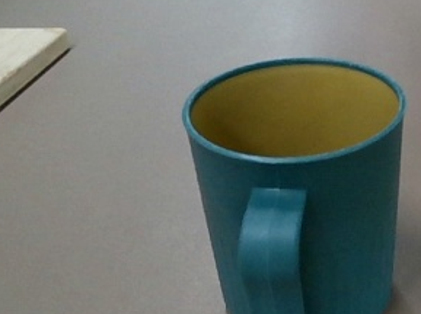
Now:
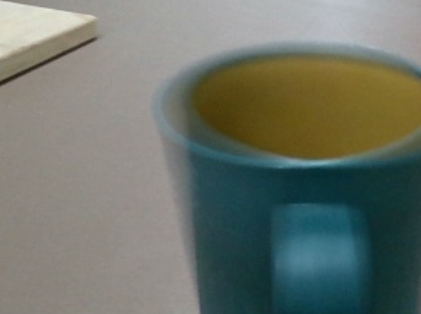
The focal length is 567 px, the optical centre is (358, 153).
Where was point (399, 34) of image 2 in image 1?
out of view
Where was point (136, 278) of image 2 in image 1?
[173, 254]
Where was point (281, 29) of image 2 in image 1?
[238, 7]
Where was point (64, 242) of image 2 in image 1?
[106, 236]
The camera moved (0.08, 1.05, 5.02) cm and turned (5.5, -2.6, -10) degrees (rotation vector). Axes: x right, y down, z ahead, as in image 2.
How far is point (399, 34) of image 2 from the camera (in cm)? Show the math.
In image 1: out of view, so can't triangulate
Depth by eye ≈ 62.0 cm
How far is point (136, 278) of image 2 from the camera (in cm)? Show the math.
In image 1: (173, 254)
Lens distortion: small
With the camera's turn undone = (173, 254) rotated by (-5.5, 2.6, 10) degrees = (178, 277)
Parallax in x = 178 - 136 = 42 px
Pixels from centre = 178 - 358 = -180 px
Depth = (focal length · move right - pixels from centre · move ahead) / parallax = (567 · 0.08 - (-180) · 5.02) / 42 = (45.36 - (-903.6)) / 42 = 948.96 / 42 = 22.6 cm
